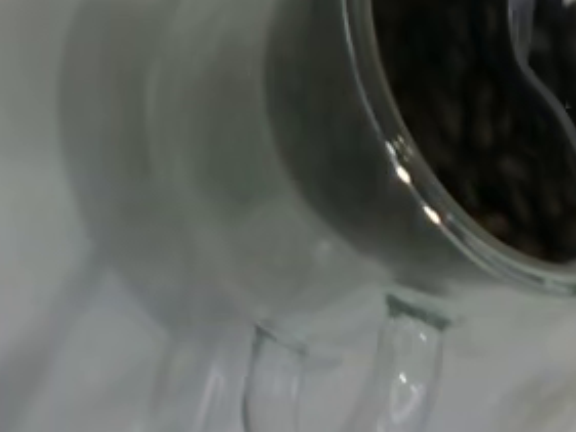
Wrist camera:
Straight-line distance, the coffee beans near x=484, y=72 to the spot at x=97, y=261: 0.086 meters.
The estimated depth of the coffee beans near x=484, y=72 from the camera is 0.228 meters.
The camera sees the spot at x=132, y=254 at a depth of 0.259 meters.
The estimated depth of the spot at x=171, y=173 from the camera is 0.267 meters.
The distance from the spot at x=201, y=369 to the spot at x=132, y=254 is 0.028 meters.
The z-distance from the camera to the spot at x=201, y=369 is 0.264 meters.
